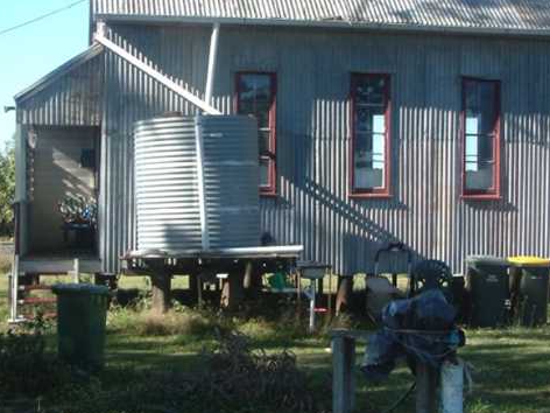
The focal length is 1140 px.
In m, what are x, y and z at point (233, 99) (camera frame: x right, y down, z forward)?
(-0.68, -1.76, 18.73)

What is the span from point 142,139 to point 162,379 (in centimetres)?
753

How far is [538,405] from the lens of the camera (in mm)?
10106

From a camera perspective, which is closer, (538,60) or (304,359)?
(304,359)

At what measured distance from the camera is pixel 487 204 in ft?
64.8

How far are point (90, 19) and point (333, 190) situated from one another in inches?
217

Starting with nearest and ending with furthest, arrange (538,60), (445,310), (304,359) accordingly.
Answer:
(445,310) < (304,359) < (538,60)

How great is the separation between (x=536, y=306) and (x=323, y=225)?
12.2ft

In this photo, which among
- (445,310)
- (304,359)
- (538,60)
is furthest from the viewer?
(538,60)

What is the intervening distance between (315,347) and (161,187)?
12.0 ft

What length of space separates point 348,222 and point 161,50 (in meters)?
4.22

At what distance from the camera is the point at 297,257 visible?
16.8 m

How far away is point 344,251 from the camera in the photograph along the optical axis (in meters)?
19.1

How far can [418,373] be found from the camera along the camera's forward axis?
8.66 meters

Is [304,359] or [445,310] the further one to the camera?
[304,359]

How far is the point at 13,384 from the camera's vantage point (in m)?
10.4

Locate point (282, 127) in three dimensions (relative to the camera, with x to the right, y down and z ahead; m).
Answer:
(0.13, -1.30, 18.87)

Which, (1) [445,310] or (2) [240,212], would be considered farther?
(2) [240,212]

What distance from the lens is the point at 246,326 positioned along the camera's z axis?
54.2 feet

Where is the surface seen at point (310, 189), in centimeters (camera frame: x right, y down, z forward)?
(59, -28, 1899)

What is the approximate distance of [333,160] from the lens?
19.1 metres

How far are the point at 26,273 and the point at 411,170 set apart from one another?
6644 millimetres

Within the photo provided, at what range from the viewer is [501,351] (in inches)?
572
